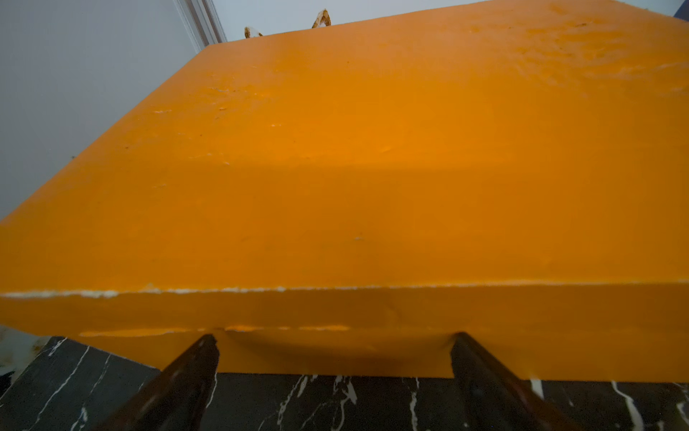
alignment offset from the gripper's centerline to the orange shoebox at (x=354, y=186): 0.2 in to the right; 2.2 in up
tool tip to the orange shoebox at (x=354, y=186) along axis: 0.8 in
